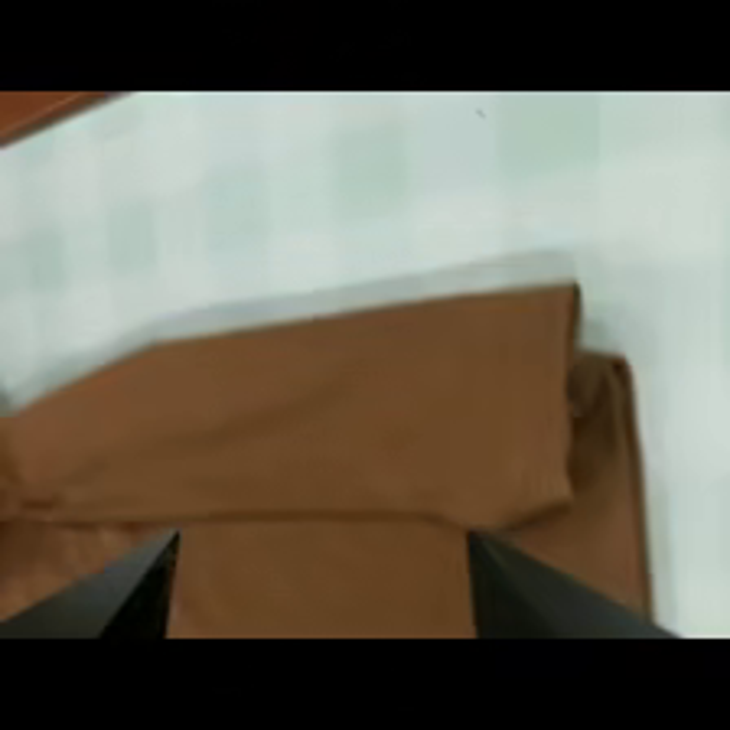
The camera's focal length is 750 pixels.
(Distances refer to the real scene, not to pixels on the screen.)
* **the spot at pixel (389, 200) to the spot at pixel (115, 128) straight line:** 0.184 m.
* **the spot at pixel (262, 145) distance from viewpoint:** 0.367 m.
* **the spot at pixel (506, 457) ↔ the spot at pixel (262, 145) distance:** 0.193 m.
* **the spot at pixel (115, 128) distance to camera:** 0.422 m.
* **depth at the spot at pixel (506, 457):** 0.300 m.
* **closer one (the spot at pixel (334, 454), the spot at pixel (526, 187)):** The spot at pixel (526, 187).
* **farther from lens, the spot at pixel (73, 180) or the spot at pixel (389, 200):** The spot at pixel (73, 180).
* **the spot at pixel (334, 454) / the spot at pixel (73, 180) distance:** 0.242 m.
